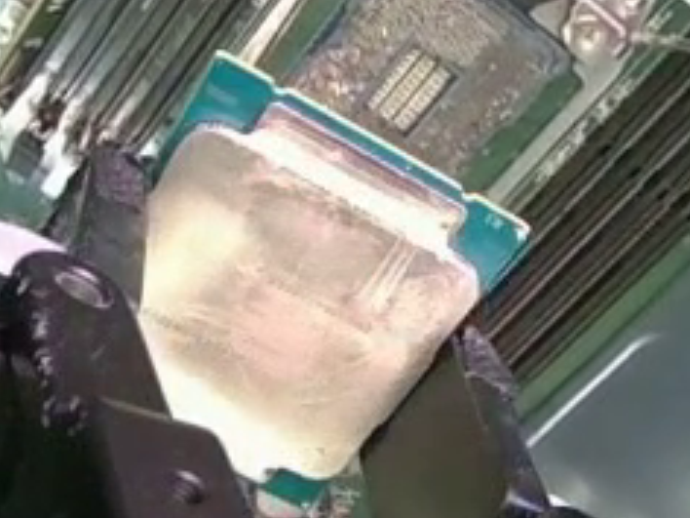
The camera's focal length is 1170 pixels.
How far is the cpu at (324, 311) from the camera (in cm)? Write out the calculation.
True size ≈ 4.1 cm
Edges: (148, 207), (422, 370)
Size in the image = √((422 - 148)² + (370 - 207)²) = 319 px
Distance = focal length × true size / size in the image = 1170 × 4.1 / 319 = 15.0 cm
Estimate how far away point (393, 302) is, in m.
0.145
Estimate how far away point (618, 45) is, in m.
0.268
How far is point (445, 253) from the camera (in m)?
0.142
